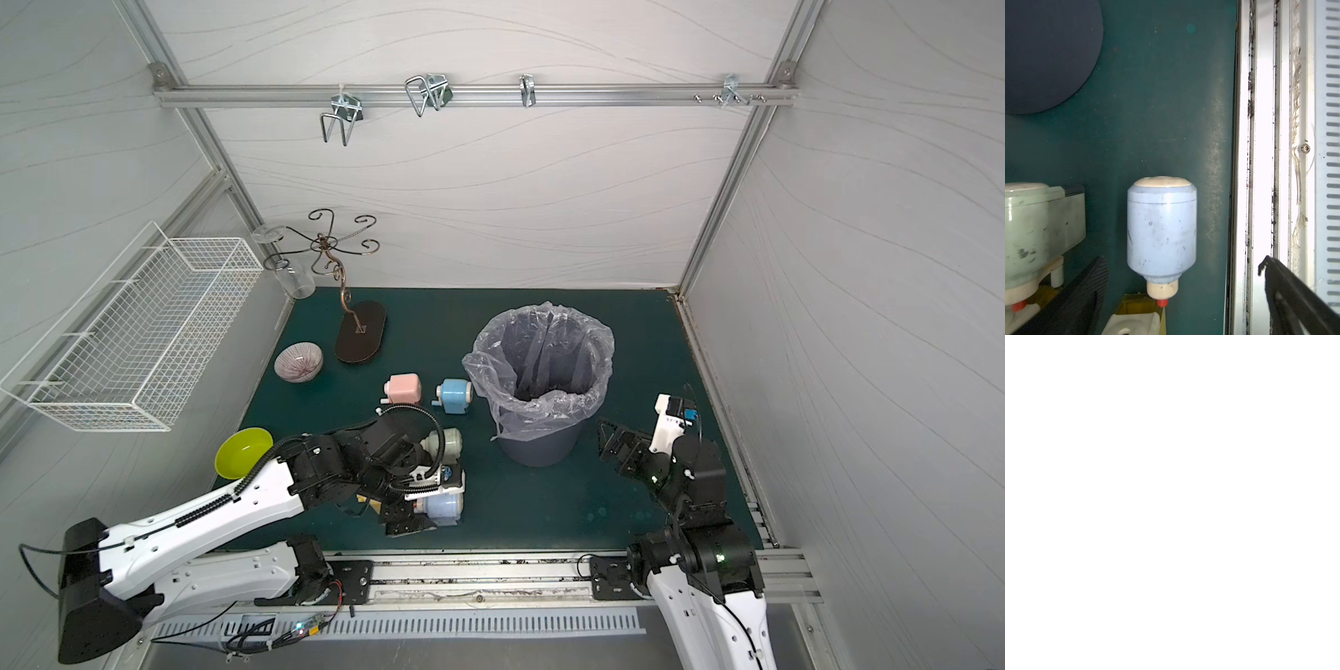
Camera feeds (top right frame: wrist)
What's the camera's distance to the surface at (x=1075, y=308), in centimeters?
~7.2 centimeters.
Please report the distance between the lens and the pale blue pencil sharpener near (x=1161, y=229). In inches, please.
~5.2 inches.
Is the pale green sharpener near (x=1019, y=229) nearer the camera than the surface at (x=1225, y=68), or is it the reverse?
The pale green sharpener near (x=1019, y=229).
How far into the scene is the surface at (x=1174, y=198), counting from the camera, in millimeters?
~134 millimeters.
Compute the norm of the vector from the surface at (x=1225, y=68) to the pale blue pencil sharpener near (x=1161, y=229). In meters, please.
~0.190 meters.
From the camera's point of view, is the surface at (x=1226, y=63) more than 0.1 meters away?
Yes.
